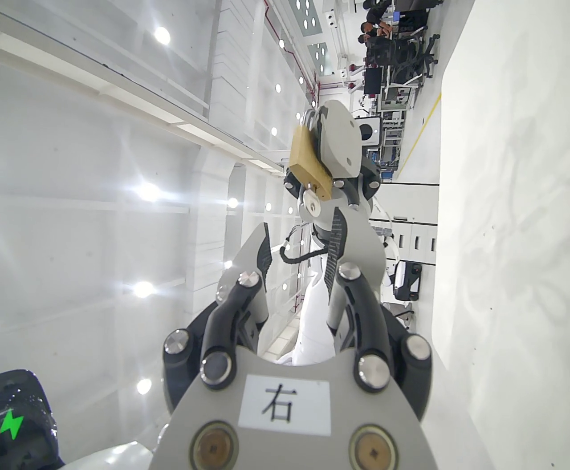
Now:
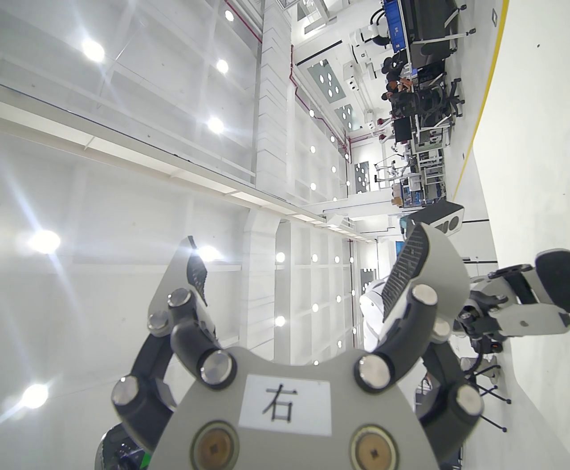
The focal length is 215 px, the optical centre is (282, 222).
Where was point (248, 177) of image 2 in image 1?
[200, 108]
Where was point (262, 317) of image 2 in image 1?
[211, 261]
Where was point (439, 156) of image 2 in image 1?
[401, 119]
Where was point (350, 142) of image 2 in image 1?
[319, 88]
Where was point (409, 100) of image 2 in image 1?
[385, 49]
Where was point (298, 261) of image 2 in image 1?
[251, 208]
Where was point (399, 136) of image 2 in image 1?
[368, 89]
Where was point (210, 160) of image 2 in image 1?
[153, 79]
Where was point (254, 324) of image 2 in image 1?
[201, 268]
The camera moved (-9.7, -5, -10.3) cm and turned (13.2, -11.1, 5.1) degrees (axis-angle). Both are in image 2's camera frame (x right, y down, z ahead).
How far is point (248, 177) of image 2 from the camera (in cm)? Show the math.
Match in image 1: (200, 108)
Lens distortion: small
Corrected for the turn = (200, 108) rotated by (-13.2, 11.1, -5.1) degrees = (243, 174)
Parallax in x = 243 - 248 = -5 px, too small to triangulate
Depth by eye: about 443.5 cm
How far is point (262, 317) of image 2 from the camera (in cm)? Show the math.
Match in image 1: (211, 261)
Lens distortion: small
Corrected for the turn = (211, 261) rotated by (-13.2, 11.1, -5.1) degrees = (258, 317)
Parallax in x = 258 - 262 = -4 px, too small to triangulate
Depth by eye: about 401.3 cm
